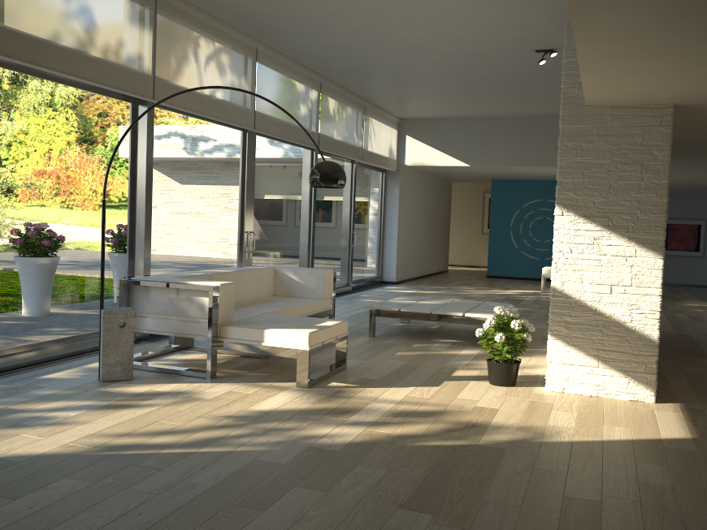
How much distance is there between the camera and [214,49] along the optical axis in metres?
6.96

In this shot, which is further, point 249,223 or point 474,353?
point 249,223

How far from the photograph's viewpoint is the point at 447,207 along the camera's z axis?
17.3 metres

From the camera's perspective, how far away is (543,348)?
22.4ft

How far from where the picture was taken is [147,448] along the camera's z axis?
3407 mm

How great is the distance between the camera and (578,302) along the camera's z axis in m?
4.94

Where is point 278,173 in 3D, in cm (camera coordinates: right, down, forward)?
(-91, -111, 865)

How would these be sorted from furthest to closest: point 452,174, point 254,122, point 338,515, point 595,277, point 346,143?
point 452,174 > point 346,143 > point 254,122 > point 595,277 > point 338,515

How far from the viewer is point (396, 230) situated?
13.3 metres

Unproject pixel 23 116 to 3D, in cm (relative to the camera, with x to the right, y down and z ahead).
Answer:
(-229, -103, 492)

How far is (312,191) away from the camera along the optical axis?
379 inches

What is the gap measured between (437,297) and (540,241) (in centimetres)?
539

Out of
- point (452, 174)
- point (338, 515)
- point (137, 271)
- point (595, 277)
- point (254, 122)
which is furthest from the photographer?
point (452, 174)

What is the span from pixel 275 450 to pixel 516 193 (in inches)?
524

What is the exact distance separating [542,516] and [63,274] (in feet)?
13.1

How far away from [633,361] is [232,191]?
14.5 ft

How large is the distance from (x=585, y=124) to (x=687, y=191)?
10.4 m

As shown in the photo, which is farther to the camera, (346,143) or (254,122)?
(346,143)

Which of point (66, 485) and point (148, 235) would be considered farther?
point (148, 235)

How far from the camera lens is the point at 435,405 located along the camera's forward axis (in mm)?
4490

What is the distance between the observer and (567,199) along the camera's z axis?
16.2 feet

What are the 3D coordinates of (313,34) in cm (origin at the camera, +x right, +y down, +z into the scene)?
(-42, -240, 746)

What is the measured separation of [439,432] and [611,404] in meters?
1.45
